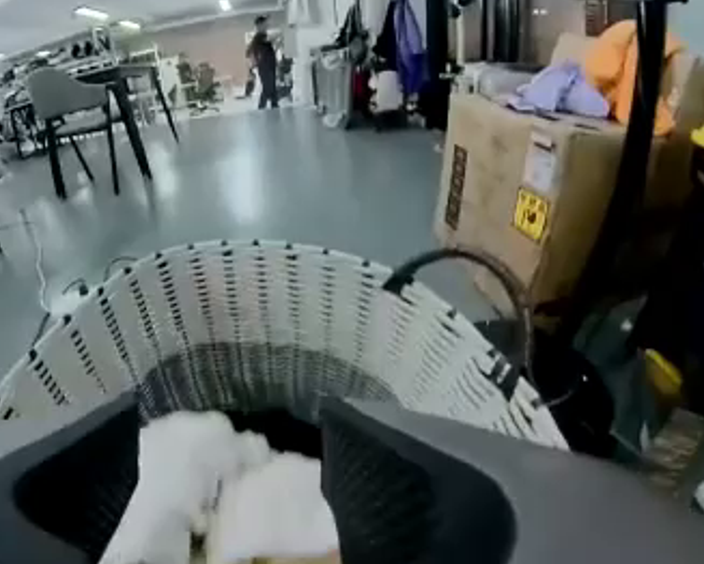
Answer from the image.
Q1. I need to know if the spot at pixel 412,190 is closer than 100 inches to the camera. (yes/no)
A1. Yes

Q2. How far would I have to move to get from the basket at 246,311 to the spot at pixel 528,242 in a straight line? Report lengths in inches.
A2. 26.1 inches

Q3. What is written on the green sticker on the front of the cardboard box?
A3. The sticker on the cardboard box is yellow, not green.

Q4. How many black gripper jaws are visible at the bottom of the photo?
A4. Two

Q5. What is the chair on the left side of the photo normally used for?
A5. Sitting on

